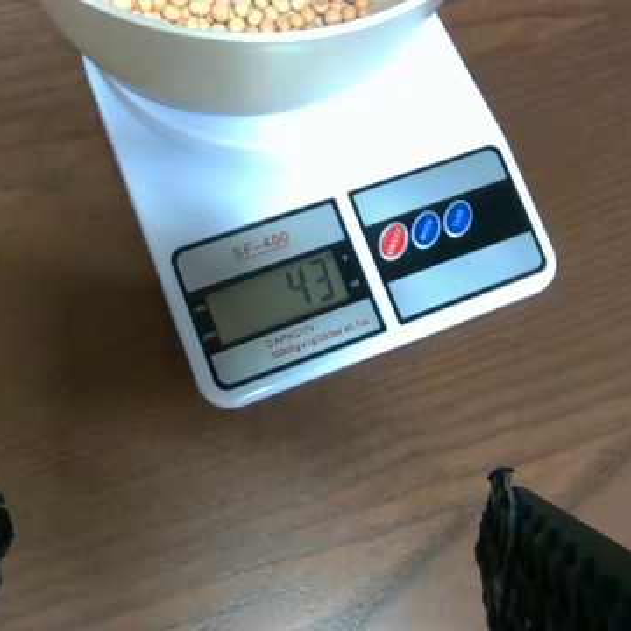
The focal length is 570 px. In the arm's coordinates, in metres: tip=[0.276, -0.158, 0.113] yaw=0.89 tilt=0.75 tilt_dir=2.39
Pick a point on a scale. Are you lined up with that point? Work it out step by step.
Scale: pixel (316, 263)
Spot straight below the gripper: (223, 503)
Error right in the image ≈ 0.033 m
Error up in the image ≈ 0.088 m
Image right, in the arm's axes = (cos(yaw), sin(yaw)) = (cos(0.89), sin(0.89)) = (0.629, 0.777)
Image up, in the arm's axes = (-sin(yaw), cos(yaw)) = (-0.777, 0.629)
Move = error right × image right + error up × image up = 0.033 × (0.629, 0.777) + 0.088 × (-0.777, 0.629) = (-0.048, 0.081) m
New position = tip + move = (0.276, -0.158) + (-0.048, 0.081) = (0.228, -0.077) m
Length of the move = √((-0.048)² + 0.081²) = 0.094 m
Lined up (within 0.02 m)? 0.094 ≥ 0.02, so no
